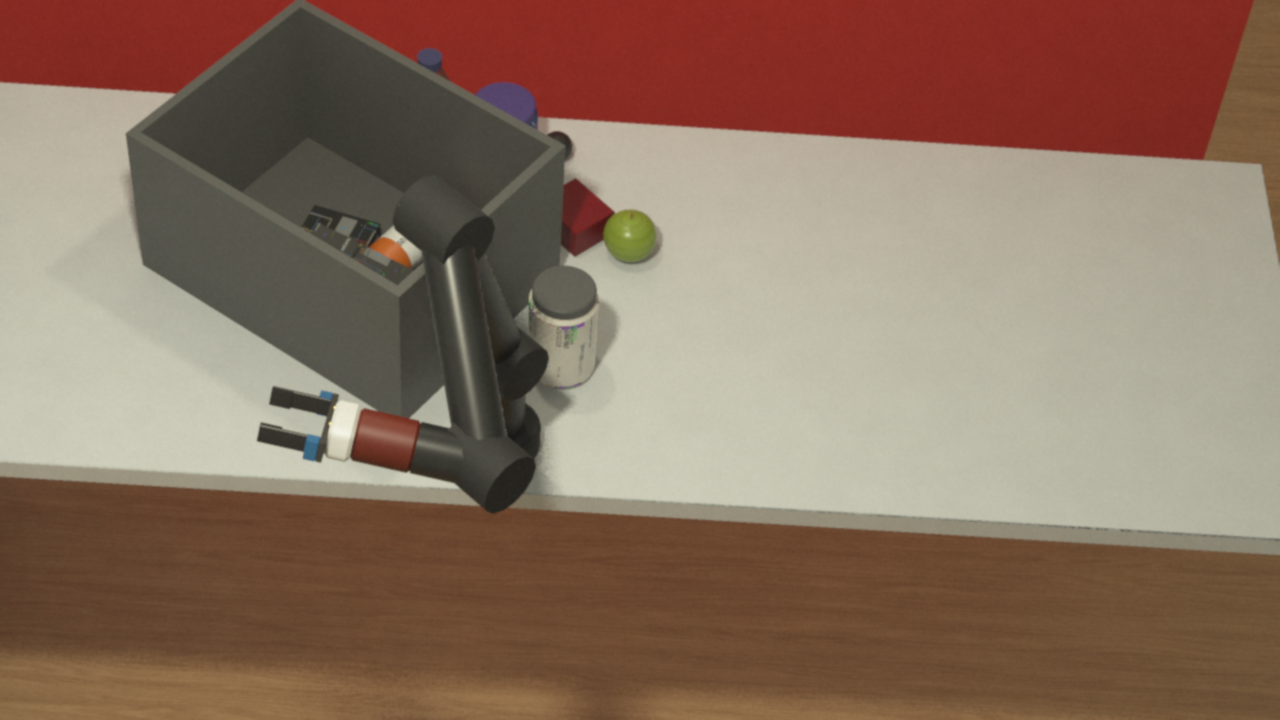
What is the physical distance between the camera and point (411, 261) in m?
3.033

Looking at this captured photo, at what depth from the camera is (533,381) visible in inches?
110.05

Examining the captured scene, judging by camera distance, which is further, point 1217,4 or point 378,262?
point 1217,4

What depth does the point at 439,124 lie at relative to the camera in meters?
3.019

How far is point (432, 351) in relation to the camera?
2.888 m

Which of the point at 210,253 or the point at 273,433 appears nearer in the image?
the point at 273,433

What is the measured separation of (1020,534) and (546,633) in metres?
0.976

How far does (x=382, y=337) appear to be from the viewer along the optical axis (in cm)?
282.2

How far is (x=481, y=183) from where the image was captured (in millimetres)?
3041

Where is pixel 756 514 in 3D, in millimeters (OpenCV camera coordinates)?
(132, 175, 2878)

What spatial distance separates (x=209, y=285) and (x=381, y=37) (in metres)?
0.656

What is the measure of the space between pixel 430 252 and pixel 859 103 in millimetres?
1207

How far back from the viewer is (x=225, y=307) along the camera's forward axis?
2996 millimetres

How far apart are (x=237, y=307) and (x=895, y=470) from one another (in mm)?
790

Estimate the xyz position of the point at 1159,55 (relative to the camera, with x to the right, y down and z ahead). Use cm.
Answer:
(71.4, -41.8, 349.4)

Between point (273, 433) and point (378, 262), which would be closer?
point (273, 433)

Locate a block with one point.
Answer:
(582, 218)

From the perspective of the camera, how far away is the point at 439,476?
2.507 m
